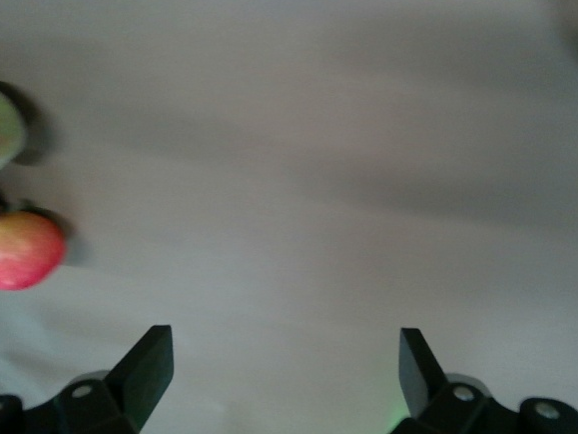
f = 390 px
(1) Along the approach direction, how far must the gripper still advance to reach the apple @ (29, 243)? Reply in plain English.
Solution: Close to 209 millimeters.
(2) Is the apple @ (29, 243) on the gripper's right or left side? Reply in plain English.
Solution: Left!
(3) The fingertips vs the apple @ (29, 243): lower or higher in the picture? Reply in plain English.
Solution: In the picture, the fingertips appear lower than the apple @ (29, 243).
